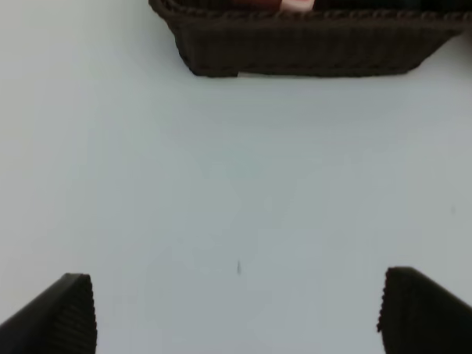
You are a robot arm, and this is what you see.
[request] Tell me the horizontal and vertical moves to align the end effector with the dark basket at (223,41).
[reply] Left by 0.004 m / up by 0.019 m.
[request] What is the projected distance from the fingertips to the dark basket along the approach direction?
[reply] 0.310 m.
